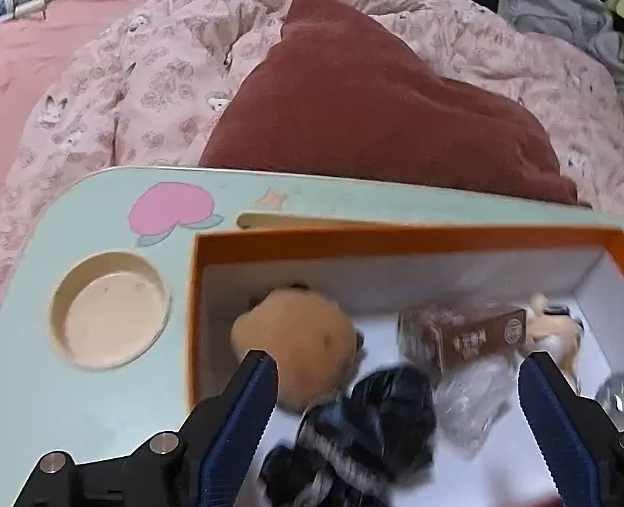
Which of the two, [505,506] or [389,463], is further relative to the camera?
[505,506]

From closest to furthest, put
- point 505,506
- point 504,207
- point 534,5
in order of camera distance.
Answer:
point 505,506 < point 504,207 < point 534,5

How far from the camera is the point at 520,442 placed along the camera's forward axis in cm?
18.0

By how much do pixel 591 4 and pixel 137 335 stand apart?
121.3 centimetres

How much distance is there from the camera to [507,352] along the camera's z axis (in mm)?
185

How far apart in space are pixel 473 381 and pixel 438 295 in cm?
6.1

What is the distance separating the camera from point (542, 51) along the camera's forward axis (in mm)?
743

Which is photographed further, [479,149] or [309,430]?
[479,149]

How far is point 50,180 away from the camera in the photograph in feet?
1.21

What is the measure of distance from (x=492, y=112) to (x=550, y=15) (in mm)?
815

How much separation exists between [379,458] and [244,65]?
25.03 inches

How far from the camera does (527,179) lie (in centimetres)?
31.0

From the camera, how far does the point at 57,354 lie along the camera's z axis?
192 millimetres

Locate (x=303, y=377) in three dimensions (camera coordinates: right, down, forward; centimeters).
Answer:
(-0.5, 5.2, 17.2)

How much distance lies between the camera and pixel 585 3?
2.553 ft

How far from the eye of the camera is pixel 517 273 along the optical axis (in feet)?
0.71

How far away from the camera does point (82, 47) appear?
656mm

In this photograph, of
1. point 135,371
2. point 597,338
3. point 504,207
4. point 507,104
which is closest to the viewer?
point 135,371

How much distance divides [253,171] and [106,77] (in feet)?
1.56

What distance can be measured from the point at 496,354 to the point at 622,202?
550 mm

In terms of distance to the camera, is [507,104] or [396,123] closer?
[396,123]

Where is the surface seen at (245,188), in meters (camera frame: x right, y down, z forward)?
(-0.047, -0.045, 0.286)

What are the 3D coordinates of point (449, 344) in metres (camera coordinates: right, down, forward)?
(0.062, 0.042, 0.182)
